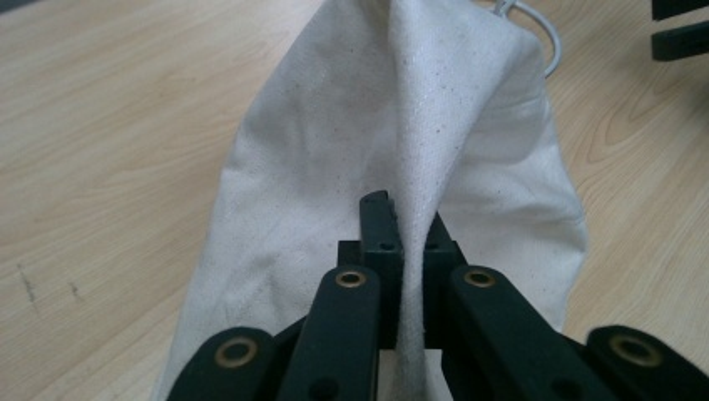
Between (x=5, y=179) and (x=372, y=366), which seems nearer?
(x=372, y=366)

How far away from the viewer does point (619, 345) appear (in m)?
0.056

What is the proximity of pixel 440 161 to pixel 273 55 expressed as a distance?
11.00 inches

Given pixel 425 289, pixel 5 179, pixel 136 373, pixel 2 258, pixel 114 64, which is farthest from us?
pixel 114 64

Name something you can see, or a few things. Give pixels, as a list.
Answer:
- fabric (402, 151)

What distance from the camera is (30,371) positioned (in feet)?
0.647

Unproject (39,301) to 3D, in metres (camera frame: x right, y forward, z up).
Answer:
(-0.188, 0.215, -0.060)

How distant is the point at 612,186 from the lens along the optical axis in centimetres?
27.4

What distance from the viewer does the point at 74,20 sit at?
1.103 ft

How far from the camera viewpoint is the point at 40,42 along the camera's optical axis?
12.62 inches

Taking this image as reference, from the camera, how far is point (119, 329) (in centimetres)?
20.9

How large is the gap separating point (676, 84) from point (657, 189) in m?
0.132

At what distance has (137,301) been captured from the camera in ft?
0.713

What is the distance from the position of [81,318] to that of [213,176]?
116mm

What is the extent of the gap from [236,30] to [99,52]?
0.393ft

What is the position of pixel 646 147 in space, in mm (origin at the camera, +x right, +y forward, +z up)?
(238, 294, 43)

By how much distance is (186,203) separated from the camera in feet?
0.822

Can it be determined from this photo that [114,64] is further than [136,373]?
Yes
